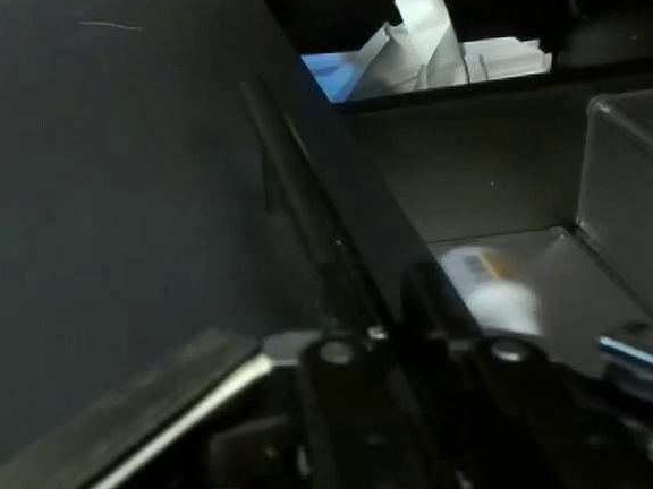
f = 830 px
The white bottle at (492, 292) appears at a camera distance of 43.9 cm.
The distance between the lens and the spot at pixel (404, 296) is 17.4 cm.
The nearer to the camera, of the spot at pixel (584, 346) and the spot at pixel (79, 363), is the spot at pixel (79, 363).
The spot at pixel (245, 383) has a depth from the camera of 11.8 cm.
The spot at pixel (9, 409) sits deeper in the scene than the spot at pixel (381, 325), by 5.1 cm.
The distance between the lens and the spot at pixel (364, 311) is 15.0 cm.
The 3D distance between the white bottle at (492, 292) and the spot at pixel (9, 409) comes to 28.9 cm.
The actual distance between the spot at pixel (584, 346) and the spot at pixel (79, 363) is close to 27.1 cm.
